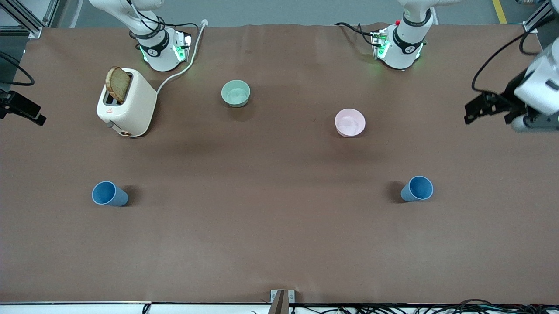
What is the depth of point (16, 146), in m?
1.178
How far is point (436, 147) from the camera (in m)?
1.144
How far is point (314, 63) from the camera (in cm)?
129.1
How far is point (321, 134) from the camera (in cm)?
117.7
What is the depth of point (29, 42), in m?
1.378
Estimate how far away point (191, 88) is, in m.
1.264
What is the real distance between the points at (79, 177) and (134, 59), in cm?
57.2
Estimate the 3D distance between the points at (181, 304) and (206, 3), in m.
2.453
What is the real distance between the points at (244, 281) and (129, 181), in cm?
58.9
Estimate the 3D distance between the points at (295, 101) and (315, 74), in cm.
16.9
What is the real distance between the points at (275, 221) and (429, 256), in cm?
54.9
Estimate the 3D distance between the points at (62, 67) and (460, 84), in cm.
178.2
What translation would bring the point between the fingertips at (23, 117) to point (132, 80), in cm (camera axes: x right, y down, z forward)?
2.0, -20.2, 43.6
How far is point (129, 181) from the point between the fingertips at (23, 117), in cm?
51.2
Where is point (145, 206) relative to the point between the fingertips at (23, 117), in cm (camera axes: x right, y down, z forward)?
6.8, 27.4, 43.9
